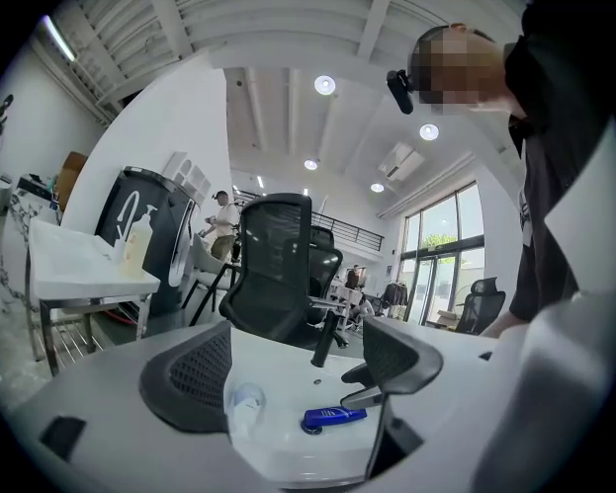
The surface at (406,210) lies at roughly 213.2 inches from the camera.
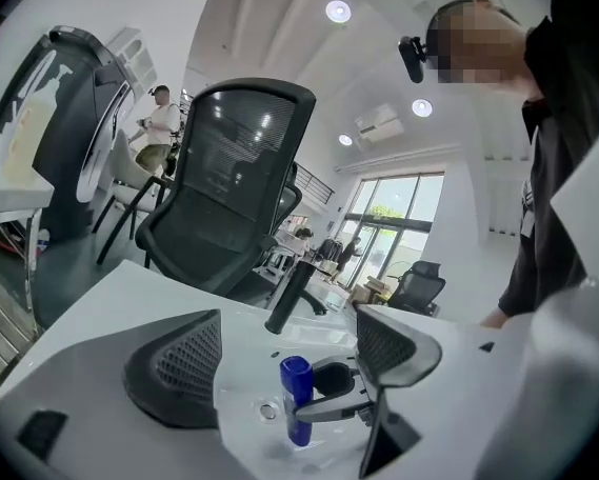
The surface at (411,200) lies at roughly 155.3 inches from the camera.
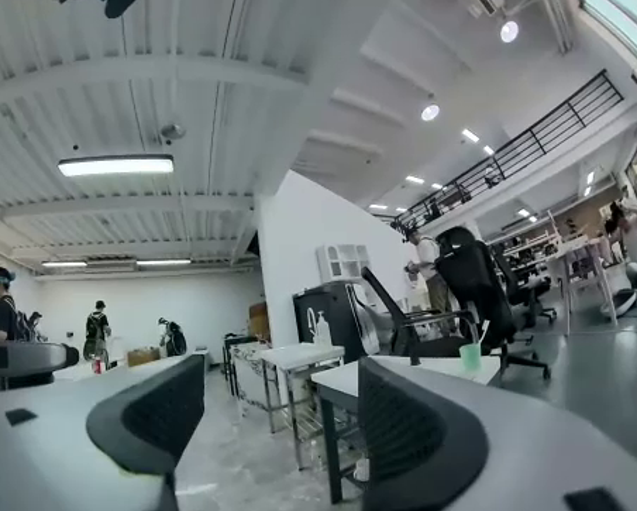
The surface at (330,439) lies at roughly 33.6 inches from the camera.
